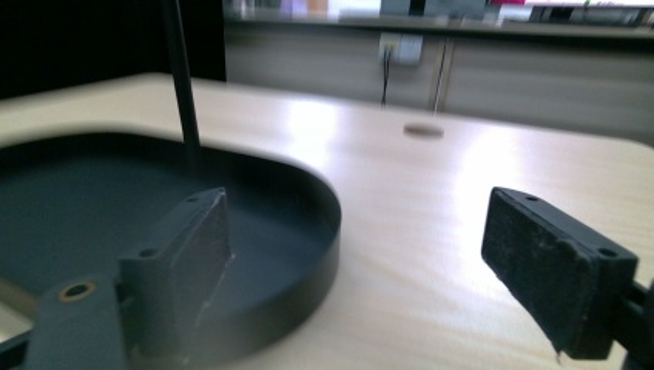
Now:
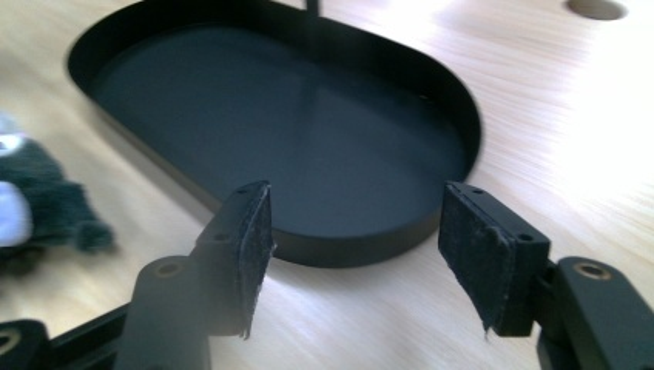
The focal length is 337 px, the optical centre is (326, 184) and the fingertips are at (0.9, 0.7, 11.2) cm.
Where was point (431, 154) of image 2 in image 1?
[304, 242]
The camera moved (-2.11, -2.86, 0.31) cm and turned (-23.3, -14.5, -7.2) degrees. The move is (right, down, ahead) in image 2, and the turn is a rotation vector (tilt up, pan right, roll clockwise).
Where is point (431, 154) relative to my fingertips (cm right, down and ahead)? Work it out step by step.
In image 1: (304, 242)
Lens distortion: small
Corrected for the turn = (304, 242) rotated by (23.3, 14.5, 7.2) degrees = (393, 105)
Disparity in y = 105 - 154 = -49 px
Pixels from centre = 105 - 184 = -79 px
Depth = (focal length * move down - pixels from centre * move ahead) / disparity = (337 * (-2.86) - (-79) * 0.31) / (-49) = (-963.82 - (-24.49)) / (-49) = -939.33 / (-49) = 19.2 cm
Right of the camera = (x - centre x) * depth / focal length = (431 - 326) * 19.2 / 337 = 6.0 cm
Down from the camera = (y - centre y) * depth / focal length = (154 - 184) * 19.2 / 337 = -1.7 cm
From the fingertips = (right, down, depth) - fingertips = (6.0, -1.7, 19.2) - (0.9, 0.7, 11.2) = (5.1, -2.4, 8.0) cm
If I closed now, would that point be between the fingertips? no
